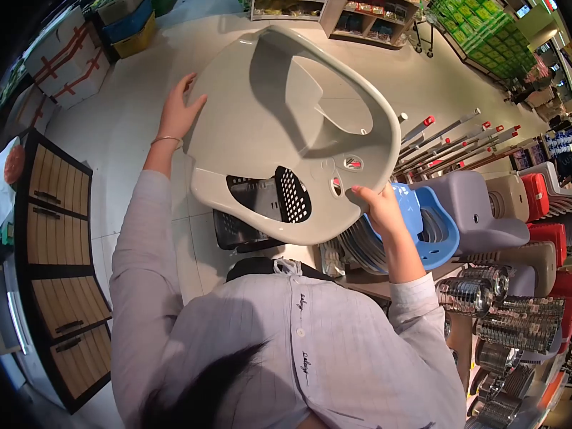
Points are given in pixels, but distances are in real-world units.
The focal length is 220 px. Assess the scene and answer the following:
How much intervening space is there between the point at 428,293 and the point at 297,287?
239mm

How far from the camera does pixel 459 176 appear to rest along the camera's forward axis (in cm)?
73.9

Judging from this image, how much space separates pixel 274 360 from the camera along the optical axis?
7.35 inches

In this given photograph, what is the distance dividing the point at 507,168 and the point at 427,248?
2.964 metres

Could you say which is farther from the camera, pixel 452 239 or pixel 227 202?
pixel 452 239

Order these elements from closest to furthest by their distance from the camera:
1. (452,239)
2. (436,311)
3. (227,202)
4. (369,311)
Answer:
(369,311) < (436,311) < (227,202) < (452,239)

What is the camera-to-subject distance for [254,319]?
23.5cm

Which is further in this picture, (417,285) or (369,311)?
(417,285)

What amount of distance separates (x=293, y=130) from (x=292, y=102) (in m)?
0.064

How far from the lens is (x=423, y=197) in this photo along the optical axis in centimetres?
80.7

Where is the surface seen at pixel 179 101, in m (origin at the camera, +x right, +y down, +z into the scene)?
(-0.190, -0.195, 0.315)

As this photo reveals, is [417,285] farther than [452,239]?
No

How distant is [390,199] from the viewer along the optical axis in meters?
0.330

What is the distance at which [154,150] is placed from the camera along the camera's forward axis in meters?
0.303

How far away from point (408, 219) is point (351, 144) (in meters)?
0.633

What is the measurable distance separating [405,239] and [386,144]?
15.9 centimetres

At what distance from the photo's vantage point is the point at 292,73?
378mm

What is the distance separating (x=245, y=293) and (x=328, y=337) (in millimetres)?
116

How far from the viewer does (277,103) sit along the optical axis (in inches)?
16.32

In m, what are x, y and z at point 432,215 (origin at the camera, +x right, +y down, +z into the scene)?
(0.592, 0.001, 0.758)

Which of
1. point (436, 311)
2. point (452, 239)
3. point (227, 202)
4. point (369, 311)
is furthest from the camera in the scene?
point (452, 239)

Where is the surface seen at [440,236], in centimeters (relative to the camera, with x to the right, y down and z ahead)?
(60.2, 8.4, 71.4)

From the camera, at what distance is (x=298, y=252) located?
4.453 feet
